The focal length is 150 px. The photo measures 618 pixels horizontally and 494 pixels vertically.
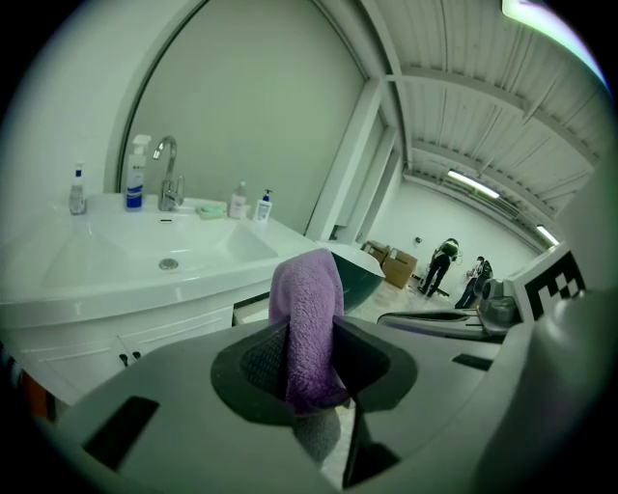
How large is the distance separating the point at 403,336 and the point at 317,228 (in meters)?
1.552

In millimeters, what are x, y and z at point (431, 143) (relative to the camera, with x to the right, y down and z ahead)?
(2419, -2056, 2069)

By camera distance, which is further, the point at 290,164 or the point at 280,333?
the point at 290,164

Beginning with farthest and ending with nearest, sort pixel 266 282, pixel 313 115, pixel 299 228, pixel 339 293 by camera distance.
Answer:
pixel 299 228 → pixel 313 115 → pixel 266 282 → pixel 339 293

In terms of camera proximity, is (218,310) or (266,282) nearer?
(218,310)

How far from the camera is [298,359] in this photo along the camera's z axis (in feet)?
0.256

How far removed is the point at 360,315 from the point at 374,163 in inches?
89.24

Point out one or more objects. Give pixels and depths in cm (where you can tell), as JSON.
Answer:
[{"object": "towel", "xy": [306, 317], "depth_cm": 8.7}, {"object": "faucet", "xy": [169, 175]}]

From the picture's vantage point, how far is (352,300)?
1.218m

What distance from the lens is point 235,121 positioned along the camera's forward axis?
599 millimetres

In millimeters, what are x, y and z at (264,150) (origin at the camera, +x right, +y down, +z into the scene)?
(-305, -617, 833)

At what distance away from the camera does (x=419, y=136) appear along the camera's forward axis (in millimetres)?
2077

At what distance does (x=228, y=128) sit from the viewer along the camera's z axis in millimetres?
599

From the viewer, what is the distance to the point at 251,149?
0.767 m

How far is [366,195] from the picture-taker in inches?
88.28

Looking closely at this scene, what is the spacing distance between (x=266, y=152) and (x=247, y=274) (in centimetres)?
89.1

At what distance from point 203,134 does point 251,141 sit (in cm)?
28.8

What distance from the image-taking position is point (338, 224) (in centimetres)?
219.1
